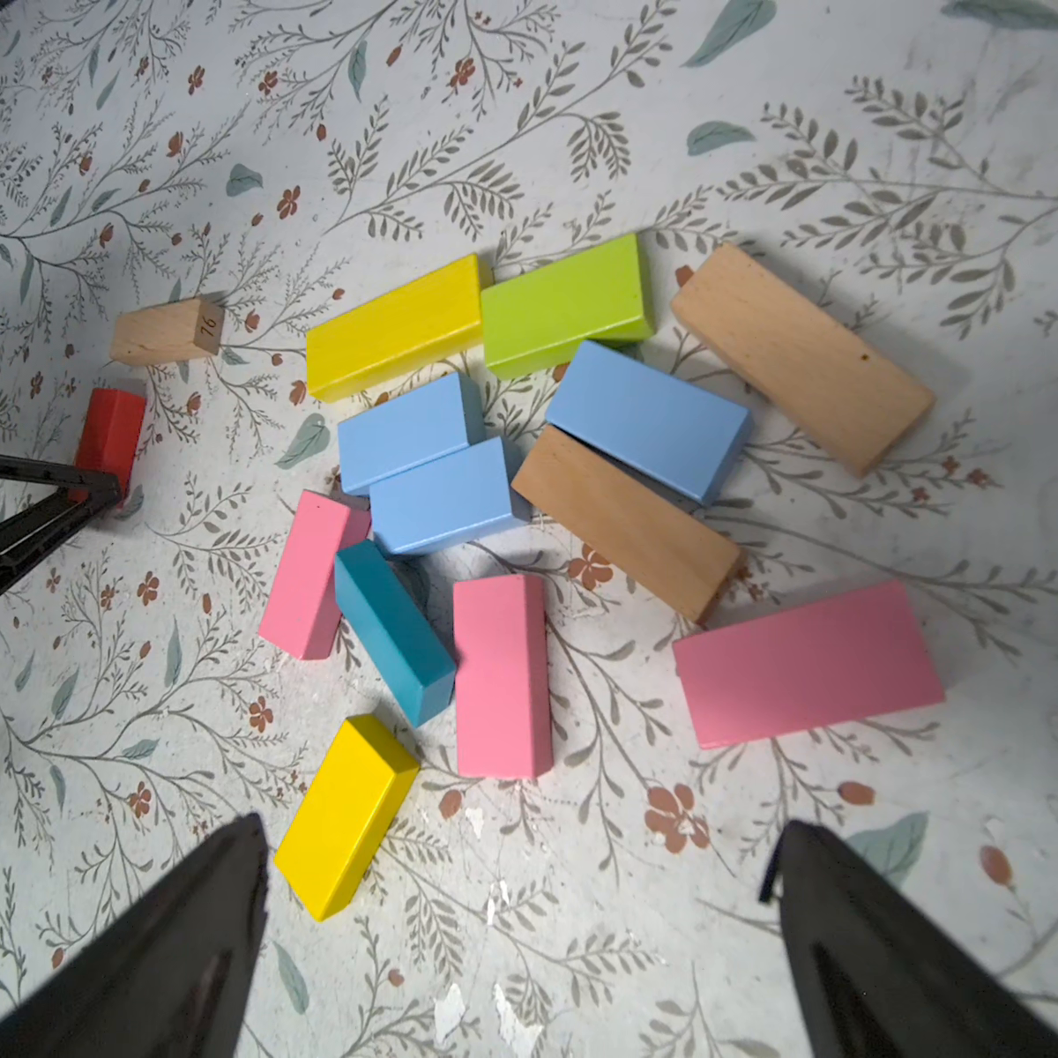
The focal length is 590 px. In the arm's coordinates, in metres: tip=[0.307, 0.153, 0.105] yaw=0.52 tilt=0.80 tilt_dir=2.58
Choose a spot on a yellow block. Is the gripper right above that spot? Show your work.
Yellow block: pixel (395, 324)
Going straight down, the gripper lands at: (671, 768)
Gap right in the image ~ -0.101 m
Gap up in the image ~ 0.154 m
Image right, in the arm's axes = (cos(yaw), sin(yaw)) = (cos(0.52), sin(0.52)) = (0.868, 0.497)
Image up, in the arm's axes = (-sin(yaw), cos(yaw)) = (-0.497, 0.868)
Move = gap right * image right + gap up * image up = -0.101 * (0.868, 0.497) + 0.154 * (-0.497, 0.868) = (-0.164, 0.083) m
Goal = tip + move = (0.307, 0.153) + (-0.164, 0.083) = (0.143, 0.236) m
Distance to move = sqrt((-0.164)**2 + 0.083**2) = 0.184 m
Lined up (within 0.02 m)? 0.184 >= 0.02, so no
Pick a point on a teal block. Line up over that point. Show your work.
Teal block: pixel (395, 640)
Going straight down, the gripper lands at: (671, 768)
Gap right in the image ~ -0.084 m
Gap up in the image ~ 0.035 m
Image right, in the arm's axes = (cos(yaw), sin(yaw)) = (cos(0.52), sin(0.52)) = (0.868, 0.497)
Image up, in the arm's axes = (-sin(yaw), cos(yaw)) = (-0.497, 0.868)
Move = gap right * image right + gap up * image up = -0.084 * (0.868, 0.497) + 0.035 * (-0.497, 0.868) = (-0.090, -0.011) m
Goal = tip + move = (0.307, 0.153) + (-0.090, -0.011) = (0.217, 0.142) m
Distance to move = sqrt((-0.090)**2 + (-0.011)**2) = 0.091 m
Already lined up (within 0.02 m)? 0.091 >= 0.02, so no
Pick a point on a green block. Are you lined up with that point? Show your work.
Green block: pixel (563, 303)
Going straight down, the gripper lands at: (671, 768)
Gap right in the image ~ -0.026 m
Gap up in the image ~ 0.143 m
Image right, in the arm's axes = (cos(yaw), sin(yaw)) = (cos(0.52), sin(0.52)) = (0.868, 0.497)
Image up, in the arm's axes = (-sin(yaw), cos(yaw)) = (-0.497, 0.868)
Move = gap right * image right + gap up * image up = -0.026 * (0.868, 0.497) + 0.143 * (-0.497, 0.868) = (-0.094, 0.111) m
Goal = tip + move = (0.307, 0.153) + (-0.094, 0.111) = (0.213, 0.264) m
Distance to move = sqrt((-0.094)**2 + 0.111**2) = 0.145 m
Lined up (within 0.02 m)? 0.145 >= 0.02, so no
